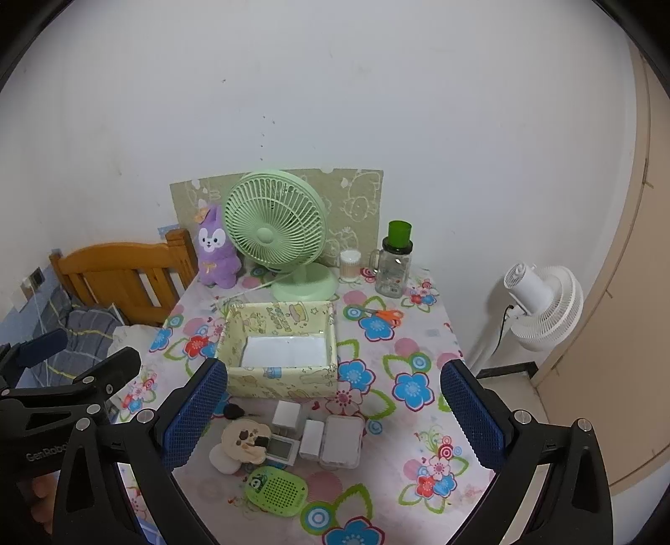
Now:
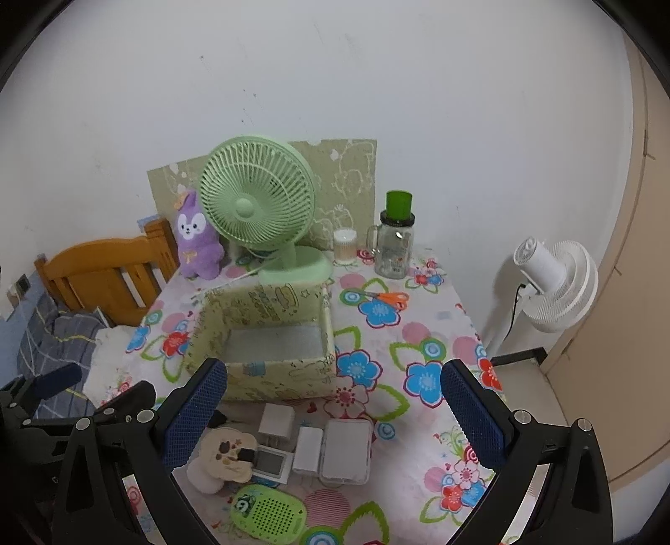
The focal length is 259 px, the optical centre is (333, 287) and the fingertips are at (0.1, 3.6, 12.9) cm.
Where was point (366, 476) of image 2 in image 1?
[356, 462]
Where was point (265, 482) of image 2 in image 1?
[276, 464]
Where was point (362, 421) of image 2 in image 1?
[356, 418]
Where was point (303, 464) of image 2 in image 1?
[307, 450]
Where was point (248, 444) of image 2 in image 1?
[263, 433]
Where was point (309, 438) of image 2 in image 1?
[313, 429]
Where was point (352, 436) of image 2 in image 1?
[347, 430]
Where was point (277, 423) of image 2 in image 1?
[288, 417]
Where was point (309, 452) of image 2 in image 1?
[312, 441]
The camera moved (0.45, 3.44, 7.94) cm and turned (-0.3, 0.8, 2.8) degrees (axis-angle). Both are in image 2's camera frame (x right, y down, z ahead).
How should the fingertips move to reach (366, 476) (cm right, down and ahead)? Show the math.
In image 1: (356, 462)
Lens distortion: too large to triangulate
Depth ≈ 23.7 cm
Right of the camera ≈ 3.8 cm
Down from the camera ≈ 21.8 cm
From the fingertips = (right, down, depth) − fingertips = (3.8, 21.8, 23.7) − (0.1, 3.6, 12.9) = (3.7, 18.2, 10.8) cm
Is that point where the fingertips would close? no
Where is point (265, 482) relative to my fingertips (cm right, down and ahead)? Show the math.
In image 1: (276, 464)
Lens distortion: too large to triangulate
Depth ≈ 25.4 cm
Right of the camera ≈ -8.7 cm
Down from the camera ≈ 25.1 cm
From the fingertips = (right, down, depth) − fingertips = (-8.7, 25.1, 25.4) − (0.1, 3.6, 12.9) = (-8.8, 21.5, 12.5) cm
Is that point where the fingertips would close? no
